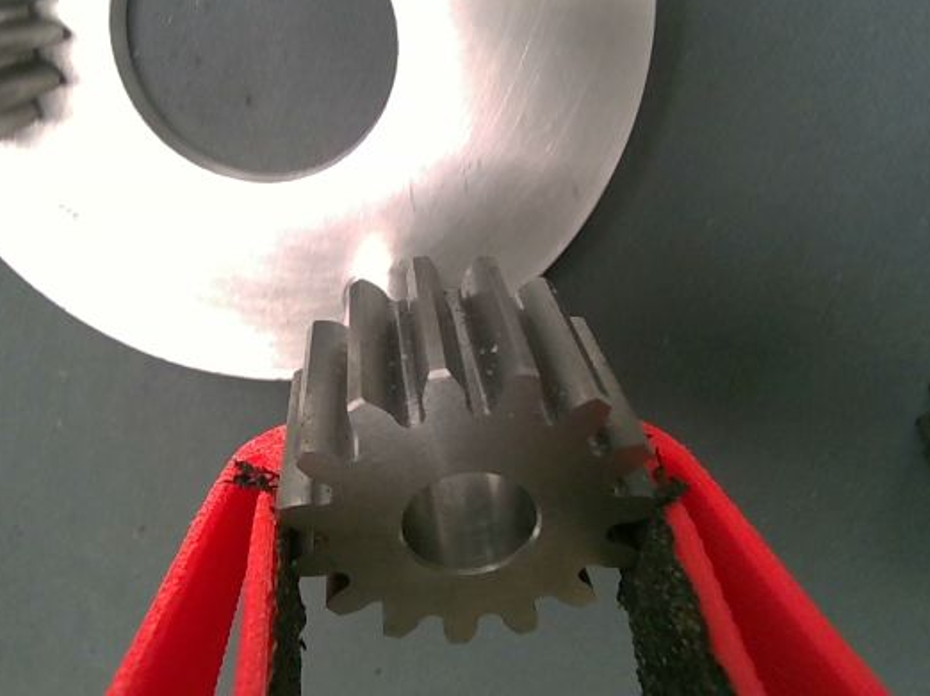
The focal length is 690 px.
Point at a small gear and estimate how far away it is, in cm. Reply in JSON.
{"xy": [467, 454], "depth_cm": 7.2}
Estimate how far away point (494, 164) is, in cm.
12.8
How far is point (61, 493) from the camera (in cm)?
17.3
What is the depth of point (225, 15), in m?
0.124
